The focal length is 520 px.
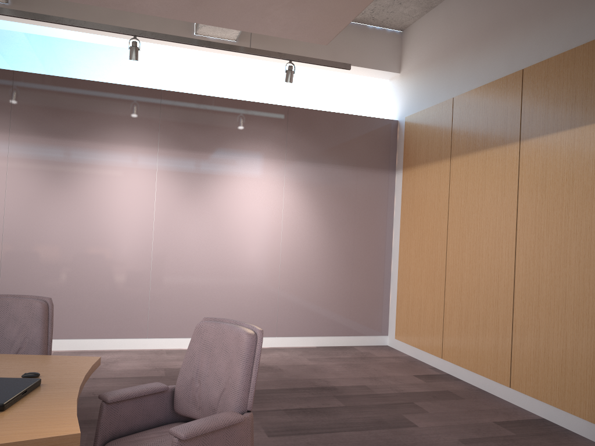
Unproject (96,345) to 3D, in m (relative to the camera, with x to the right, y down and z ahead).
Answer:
(-2.27, 1.39, 5.82)

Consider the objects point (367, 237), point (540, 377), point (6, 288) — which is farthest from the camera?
point (367, 237)

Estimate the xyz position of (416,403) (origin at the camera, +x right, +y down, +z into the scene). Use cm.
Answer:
(104, 157, 449)

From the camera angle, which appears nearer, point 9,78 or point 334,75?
point 9,78

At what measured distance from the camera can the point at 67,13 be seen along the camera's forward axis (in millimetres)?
5762

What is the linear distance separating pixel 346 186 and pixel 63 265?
3.53 meters

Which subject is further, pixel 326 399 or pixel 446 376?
pixel 446 376

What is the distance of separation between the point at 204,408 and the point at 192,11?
2966 millimetres

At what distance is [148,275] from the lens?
5.99 meters

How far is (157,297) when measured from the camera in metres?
6.02

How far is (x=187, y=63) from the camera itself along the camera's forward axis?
6.47 m

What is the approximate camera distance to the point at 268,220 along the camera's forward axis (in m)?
6.43

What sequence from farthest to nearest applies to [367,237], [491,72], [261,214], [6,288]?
1. [367,237]
2. [261,214]
3. [6,288]
4. [491,72]

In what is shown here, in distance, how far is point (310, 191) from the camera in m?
6.60

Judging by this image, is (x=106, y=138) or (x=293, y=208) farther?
(x=293, y=208)

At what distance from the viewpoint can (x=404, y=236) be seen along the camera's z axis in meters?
6.63

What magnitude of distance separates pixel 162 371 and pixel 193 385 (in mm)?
2708

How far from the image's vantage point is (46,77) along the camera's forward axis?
5.69 m

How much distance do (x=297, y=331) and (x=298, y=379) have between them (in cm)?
149

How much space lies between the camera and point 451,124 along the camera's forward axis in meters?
5.77

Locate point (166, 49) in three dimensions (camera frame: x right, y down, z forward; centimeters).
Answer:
(-163, -216, 640)

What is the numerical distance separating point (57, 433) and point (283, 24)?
3448 mm

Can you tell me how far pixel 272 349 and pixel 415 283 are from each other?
1928mm
